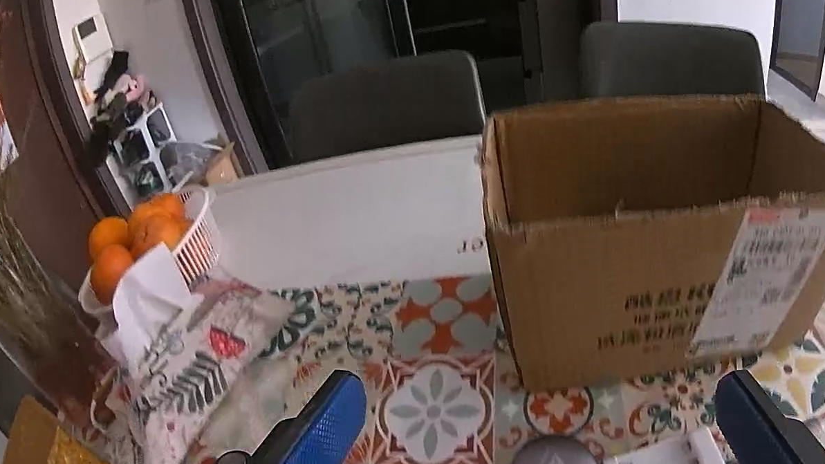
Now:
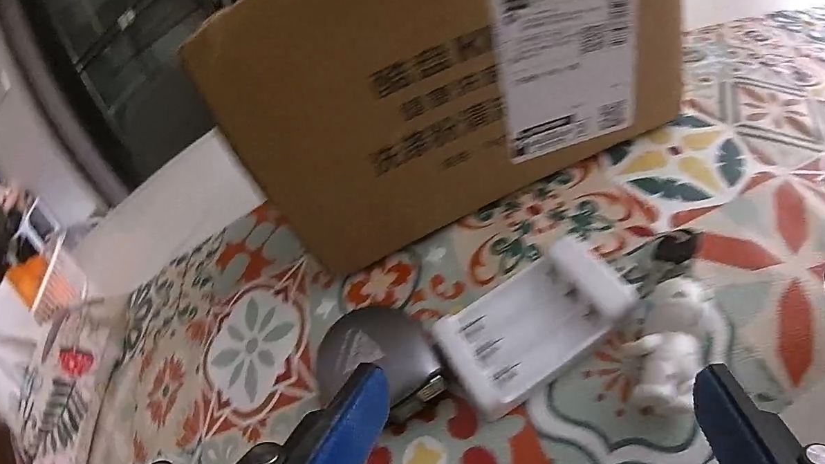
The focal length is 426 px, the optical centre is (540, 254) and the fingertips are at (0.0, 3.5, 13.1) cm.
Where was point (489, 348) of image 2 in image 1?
out of view
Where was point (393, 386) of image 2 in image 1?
out of view
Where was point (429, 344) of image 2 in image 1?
out of view
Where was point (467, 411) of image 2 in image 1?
out of view
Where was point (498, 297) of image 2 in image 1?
[649, 452]
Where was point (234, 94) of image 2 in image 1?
[526, 277]
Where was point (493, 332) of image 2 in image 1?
out of view
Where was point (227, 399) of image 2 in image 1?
[402, 446]
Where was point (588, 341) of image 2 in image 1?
out of view
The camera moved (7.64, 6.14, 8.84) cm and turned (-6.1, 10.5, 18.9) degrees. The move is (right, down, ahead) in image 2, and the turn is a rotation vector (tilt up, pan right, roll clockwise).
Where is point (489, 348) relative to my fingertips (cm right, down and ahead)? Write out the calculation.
Same point in image 1: out of view, so can't triangulate
Depth by eye ≈ 17.4 cm
Right of the camera ≈ -2.1 cm
Down from the camera ≈ 4.0 cm
Offset = (right, down, depth) − fingertips = (-2.1, 4.0, 17.4) − (0.0, 3.5, 13.1) = (-2.1, 0.5, 4.3) cm
Between the fingers? no
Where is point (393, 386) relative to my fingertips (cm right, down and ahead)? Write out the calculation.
Same point in image 1: out of view, so can't triangulate
Depth by eye ≈ 15.2 cm
Right of the camera ≈ -5.7 cm
Down from the camera ≈ 5.1 cm
Offset = (right, down, depth) − fingertips = (-5.7, 5.1, 15.2) − (0.0, 3.5, 13.1) = (-5.7, 1.6, 2.1) cm
Between the fingers? no
